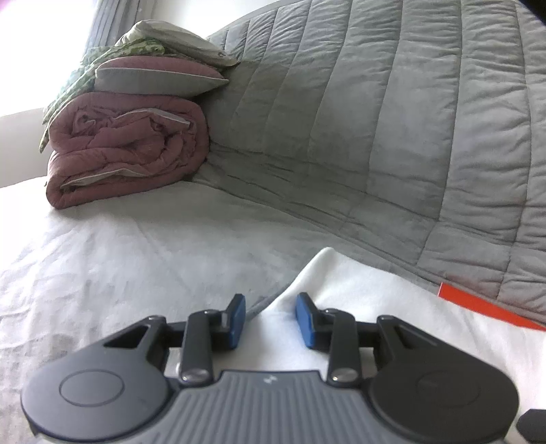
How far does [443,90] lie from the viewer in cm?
29.5

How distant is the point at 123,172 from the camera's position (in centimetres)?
60.3

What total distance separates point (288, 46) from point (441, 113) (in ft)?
1.54

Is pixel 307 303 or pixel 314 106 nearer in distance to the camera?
pixel 307 303

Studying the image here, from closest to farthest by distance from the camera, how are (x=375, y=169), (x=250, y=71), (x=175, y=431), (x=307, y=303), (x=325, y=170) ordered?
(x=175, y=431), (x=307, y=303), (x=375, y=169), (x=325, y=170), (x=250, y=71)

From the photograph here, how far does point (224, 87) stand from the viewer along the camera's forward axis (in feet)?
2.36

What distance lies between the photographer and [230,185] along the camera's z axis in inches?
25.25

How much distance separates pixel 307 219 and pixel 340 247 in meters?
0.11

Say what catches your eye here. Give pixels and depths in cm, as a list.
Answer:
- grey quilted cover (375, 137): 39.1 cm

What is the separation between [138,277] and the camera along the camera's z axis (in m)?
0.29

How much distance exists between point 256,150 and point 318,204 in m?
0.25

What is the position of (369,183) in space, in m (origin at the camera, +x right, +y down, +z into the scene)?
(0.174, -0.098, 0.416)

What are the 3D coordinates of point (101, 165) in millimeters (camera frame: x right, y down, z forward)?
(-456, -203, 563)

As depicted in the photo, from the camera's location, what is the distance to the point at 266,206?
0.53m

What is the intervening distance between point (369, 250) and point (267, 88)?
1.613ft

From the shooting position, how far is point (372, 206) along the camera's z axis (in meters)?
0.40

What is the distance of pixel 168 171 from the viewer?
0.71m

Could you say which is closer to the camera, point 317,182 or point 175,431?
point 175,431
